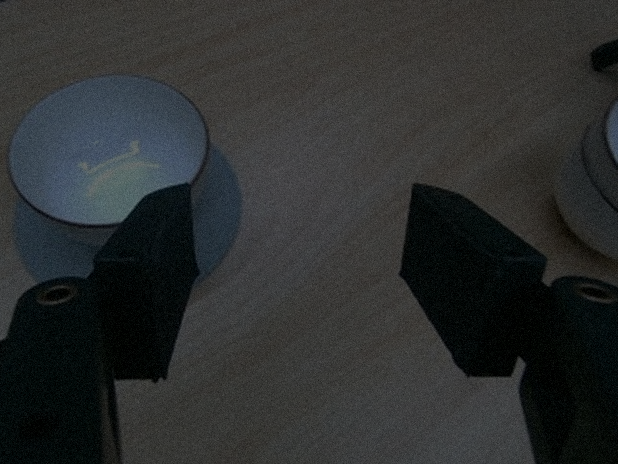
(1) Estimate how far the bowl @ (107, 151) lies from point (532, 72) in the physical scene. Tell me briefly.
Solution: About 41.3 cm.
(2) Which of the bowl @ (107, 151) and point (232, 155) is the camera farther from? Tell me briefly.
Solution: Looks like point (232, 155).
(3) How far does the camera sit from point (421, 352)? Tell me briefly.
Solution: Approximately 28.0 cm.
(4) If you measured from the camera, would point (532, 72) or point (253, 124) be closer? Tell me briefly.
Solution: Point (253, 124).
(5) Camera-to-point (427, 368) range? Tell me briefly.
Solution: Point (427, 368) sits about 27.6 cm away.
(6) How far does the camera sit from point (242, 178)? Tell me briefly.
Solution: The depth is 32.4 cm.
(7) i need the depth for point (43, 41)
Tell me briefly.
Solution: 36.5 cm, roughly.
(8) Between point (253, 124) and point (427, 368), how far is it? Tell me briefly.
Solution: Approximately 23.0 cm.
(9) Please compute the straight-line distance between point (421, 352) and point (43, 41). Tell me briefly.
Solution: Roughly 41.6 cm in a straight line.
